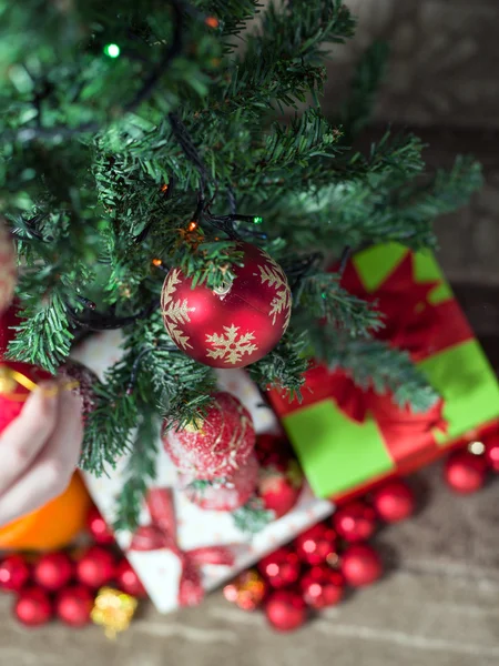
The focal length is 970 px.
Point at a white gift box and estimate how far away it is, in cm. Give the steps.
Pixel: (186, 512)
Edge pixels: (102, 334), (237, 572)
Apparent size = √((237 − 102)² + (572 − 334)²) = 274 px
Actual size ≈ 21.5 cm
Distance = focal length × actual size ÷ apparent size = 970 × 21.5 ÷ 274 = 76.1 cm
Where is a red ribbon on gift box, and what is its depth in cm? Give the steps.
Pixel: (403, 334)
Edge pixels: (398, 470), (411, 254)
Apparent size = √((411 − 398)² + (470 − 254)²) = 216 px
Actual size ≈ 16.8 cm
Distance = focal length × actual size ÷ apparent size = 970 × 16.8 ÷ 216 = 75.4 cm
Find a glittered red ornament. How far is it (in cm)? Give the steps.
Pixel: (230, 312)
Edge pixels: (169, 333), (289, 291)
Apparent size = √((289 − 169)² + (333 − 291)²) = 127 px
Actual size ≈ 6.8 cm
Distance = focal length × actual size ÷ apparent size = 970 × 6.8 ÷ 127 = 51.9 cm
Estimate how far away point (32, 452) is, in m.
0.583
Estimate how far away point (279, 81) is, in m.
0.525
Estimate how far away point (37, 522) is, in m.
0.737
